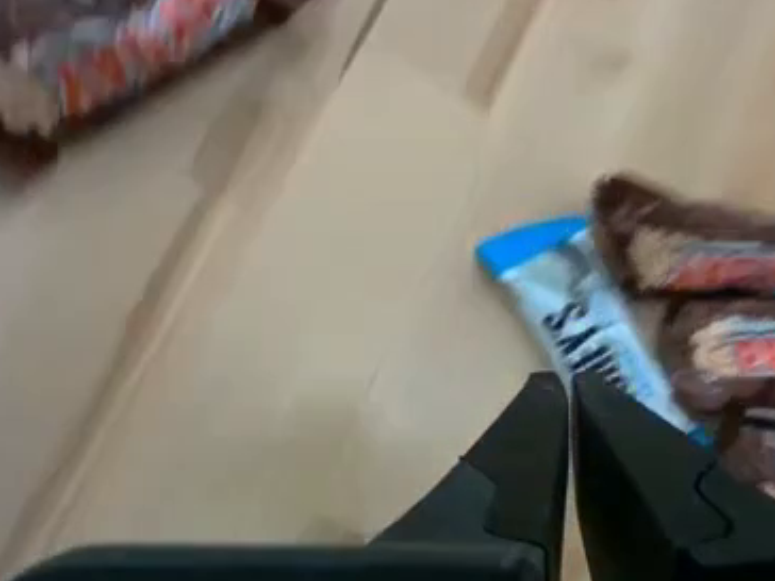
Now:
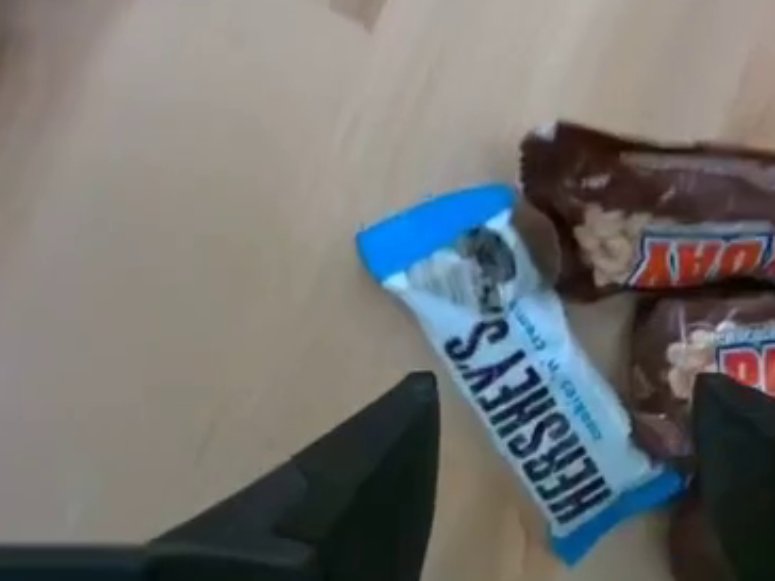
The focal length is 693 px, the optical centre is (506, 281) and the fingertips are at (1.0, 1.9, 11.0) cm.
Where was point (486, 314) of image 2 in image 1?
[573, 297]
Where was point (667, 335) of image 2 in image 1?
[693, 324]
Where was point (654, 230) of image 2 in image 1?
[685, 245]
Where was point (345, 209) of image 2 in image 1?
[468, 229]
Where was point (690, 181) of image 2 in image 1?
[705, 215]
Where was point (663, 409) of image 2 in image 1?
[692, 377]
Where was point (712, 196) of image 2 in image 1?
[720, 225]
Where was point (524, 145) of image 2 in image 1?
[592, 191]
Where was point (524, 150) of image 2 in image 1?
[592, 194]
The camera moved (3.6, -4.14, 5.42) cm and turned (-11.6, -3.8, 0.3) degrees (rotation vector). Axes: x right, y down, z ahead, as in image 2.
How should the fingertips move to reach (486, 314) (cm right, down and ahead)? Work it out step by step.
In image 1: (573, 297)
Lens distortion: small
Without the rotation = (573, 297) rotated by (11.6, 3.8, -0.3) degrees = (621, 154)
Shift in y = 154 - 314 = -160 px
Pixels from centre = 154 - 281 = -127 px
Depth = (focal length · move down - pixels from centre · move ahead) / shift = (693 · (-4.14) - (-127) · 5.42) / (-160) = (-2869.02 - (-688.34)) / (-160) = -2180.68 / (-160) = 13.6 cm
Right of the camera = (x - centre x) · depth / focal length = (486 - 506) · 13.6 / 693 = -0.4 cm
Down from the camera = (y - centre y) · depth / focal length = (314 - 281) · 13.6 / 693 = 0.6 cm
From the fingertips = (right, down, depth) - fingertips = (-0.4, 0.6, 13.6) - (1.0, 1.9, 11.0) = (-1.4, -1.3, 2.6) cm
If I closed now, would that point be between the fingertips? no
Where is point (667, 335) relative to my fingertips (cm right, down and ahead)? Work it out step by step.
In image 1: (693, 324)
Lens distortion: small
Without the rotation = (693, 324) rotated by (11.6, 3.8, -0.3) degrees = (745, 181)
Shift in y = 181 - 335 = -154 px
Pixels from centre = 181 - 281 = -100 px
Depth = (focal length · move down - pixels from centre · move ahead) / shift = (693 · (-4.14) - (-100) · 5.42) / (-154) = (-2869.02 - (-542)) / (-154) = -2327.02 / (-154) = 15.1 cm
Right of the camera = (x - centre x) · depth / focal length = (667 - 506) · 15.1 / 693 = 3.5 cm
Down from the camera = (y - centre y) · depth / focal length = (335 - 281) · 15.1 / 693 = 1.2 cm
From the fingertips = (right, down, depth) - fingertips = (3.5, 1.2, 15.1) - (1.0, 1.9, 11.0) = (2.5, -0.7, 4.1) cm
If I closed now, would that point be between the fingertips? no
